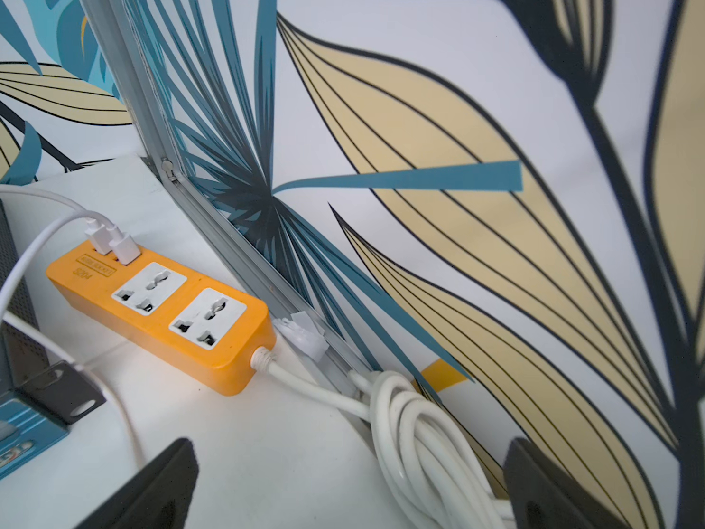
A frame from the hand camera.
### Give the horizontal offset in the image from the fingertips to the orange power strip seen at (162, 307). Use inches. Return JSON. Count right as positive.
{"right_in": -4.7}

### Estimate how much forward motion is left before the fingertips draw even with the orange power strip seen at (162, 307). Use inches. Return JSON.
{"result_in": 4.2}

